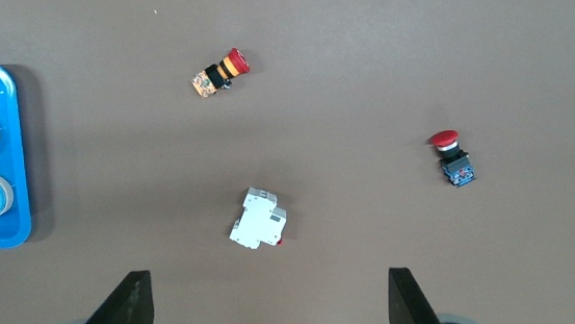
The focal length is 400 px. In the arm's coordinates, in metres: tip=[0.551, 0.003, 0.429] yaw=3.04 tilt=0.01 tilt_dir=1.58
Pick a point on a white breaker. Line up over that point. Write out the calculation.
White breaker: pixel (263, 221)
Spot straight below the gripper: (286, 132)
Error right in the image ~ -0.034 m
Error up in the image ~ -0.123 m
Image right, in the arm's axes = (cos(yaw), sin(yaw)) = (cos(3.04), sin(3.04)) = (-0.995, 0.101)
Image up, in the arm's axes = (-sin(yaw), cos(yaw)) = (-0.101, -0.995)
Move = error right * image right + error up * image up = -0.034 * (-0.995, 0.101) + (-0.123) * (-0.101, -0.995) = (0.046, 0.119) m
Target = tip + move = (0.551, 0.003) + (0.046, 0.119) = (0.597, 0.122) m
Length of the move = sqrt(0.046**2 + 0.119**2) = 0.128 m
Lined up before moving (within 0.02 m)? 0.128 >= 0.02, so no
